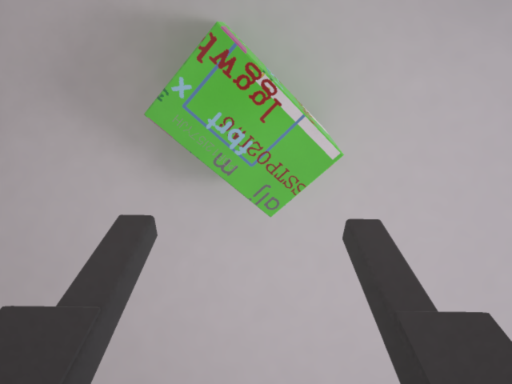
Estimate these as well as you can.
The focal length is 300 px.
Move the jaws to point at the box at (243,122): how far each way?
That's 5 mm to the left and 16 mm up.

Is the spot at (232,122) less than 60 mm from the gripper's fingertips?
no

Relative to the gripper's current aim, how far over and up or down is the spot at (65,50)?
125 mm to the left and 50 mm up, roughly.

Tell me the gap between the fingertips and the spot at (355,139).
I'd put it at 158 mm.

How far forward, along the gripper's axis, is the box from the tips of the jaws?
The box is 77 mm ahead.

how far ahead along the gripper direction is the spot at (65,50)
Close to 131 mm.

